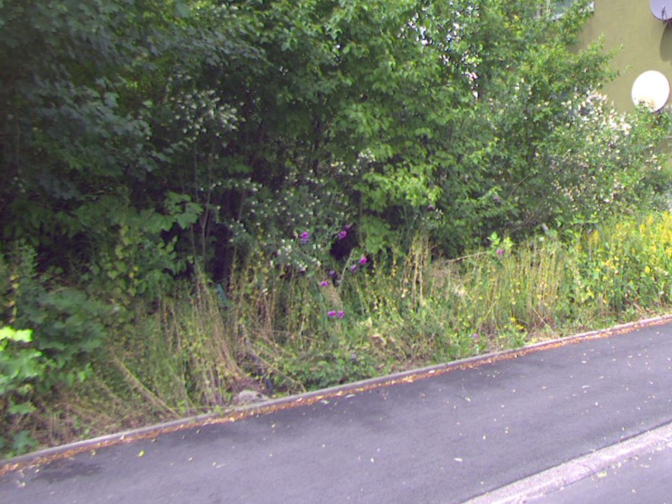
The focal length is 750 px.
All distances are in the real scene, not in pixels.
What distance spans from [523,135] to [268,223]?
13.8 ft

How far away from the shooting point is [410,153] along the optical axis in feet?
23.2

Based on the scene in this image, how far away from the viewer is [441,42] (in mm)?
7073

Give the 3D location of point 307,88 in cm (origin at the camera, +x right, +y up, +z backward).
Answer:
(-23, 130, -620)

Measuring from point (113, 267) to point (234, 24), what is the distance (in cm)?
188

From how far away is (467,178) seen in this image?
840cm

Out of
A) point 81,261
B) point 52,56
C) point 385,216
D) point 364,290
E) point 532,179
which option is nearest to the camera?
point 52,56

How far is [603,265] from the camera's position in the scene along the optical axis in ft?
25.6

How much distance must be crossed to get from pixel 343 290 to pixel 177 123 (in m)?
2.22

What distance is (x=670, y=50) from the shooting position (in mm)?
14405

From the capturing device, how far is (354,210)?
778 cm

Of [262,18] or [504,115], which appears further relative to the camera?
[504,115]

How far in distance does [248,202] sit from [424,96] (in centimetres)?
196

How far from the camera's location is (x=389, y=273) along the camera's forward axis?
7.07m

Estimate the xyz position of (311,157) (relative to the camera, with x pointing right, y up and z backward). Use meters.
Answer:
(-0.23, 0.87, -7.20)

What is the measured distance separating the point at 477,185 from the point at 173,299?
3033 mm

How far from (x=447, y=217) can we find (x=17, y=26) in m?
4.31

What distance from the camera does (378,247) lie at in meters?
7.20

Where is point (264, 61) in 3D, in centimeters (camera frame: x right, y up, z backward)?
(-63, 166, -679)

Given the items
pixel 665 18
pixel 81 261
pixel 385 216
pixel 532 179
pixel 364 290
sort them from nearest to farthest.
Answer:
pixel 81 261 < pixel 364 290 < pixel 385 216 < pixel 532 179 < pixel 665 18

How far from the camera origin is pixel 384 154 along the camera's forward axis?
22.2 feet

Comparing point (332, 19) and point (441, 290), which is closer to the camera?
point (332, 19)

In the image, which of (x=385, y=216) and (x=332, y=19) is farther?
(x=385, y=216)
